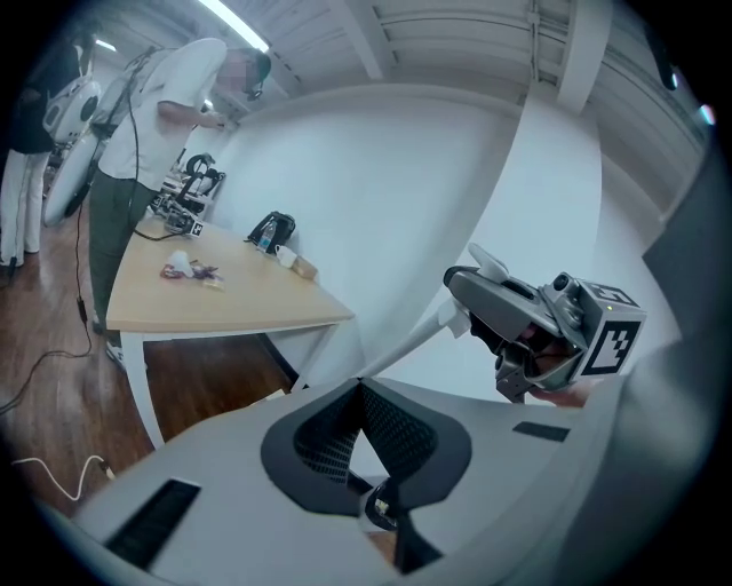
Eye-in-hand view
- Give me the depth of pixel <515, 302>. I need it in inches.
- 4.4 inches
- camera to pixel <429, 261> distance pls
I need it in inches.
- 35.6 inches
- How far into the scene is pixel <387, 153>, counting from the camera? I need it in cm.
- 107.4 centimeters
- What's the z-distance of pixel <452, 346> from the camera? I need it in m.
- 0.600 meters
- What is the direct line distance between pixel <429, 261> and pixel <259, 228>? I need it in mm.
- 1218 millimeters
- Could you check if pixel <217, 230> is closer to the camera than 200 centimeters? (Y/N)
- Y
